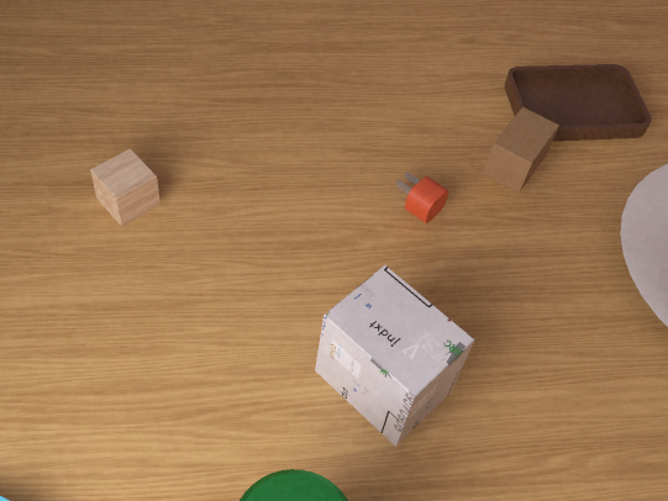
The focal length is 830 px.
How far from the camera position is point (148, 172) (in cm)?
71.4

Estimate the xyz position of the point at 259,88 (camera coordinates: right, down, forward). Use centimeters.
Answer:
(-7.5, -16.5, 84.3)

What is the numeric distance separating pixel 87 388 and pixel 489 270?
35.2cm

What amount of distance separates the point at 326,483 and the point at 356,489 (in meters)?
0.120

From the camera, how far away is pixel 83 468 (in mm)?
601

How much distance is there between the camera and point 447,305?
0.710 m

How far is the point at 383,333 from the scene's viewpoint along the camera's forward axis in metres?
0.588

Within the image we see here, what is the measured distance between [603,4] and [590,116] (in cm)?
19.8

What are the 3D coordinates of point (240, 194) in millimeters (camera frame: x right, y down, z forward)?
(-86, -52, 761)

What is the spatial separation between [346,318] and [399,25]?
17.64 inches

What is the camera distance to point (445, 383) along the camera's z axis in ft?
2.018

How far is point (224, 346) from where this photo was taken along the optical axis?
669 mm

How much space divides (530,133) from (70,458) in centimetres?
48.8

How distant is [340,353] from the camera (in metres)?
0.609

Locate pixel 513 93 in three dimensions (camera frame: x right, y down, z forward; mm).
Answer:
(184, -161, 852)

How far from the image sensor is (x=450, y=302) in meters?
0.712

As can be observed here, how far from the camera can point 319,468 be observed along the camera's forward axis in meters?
0.617
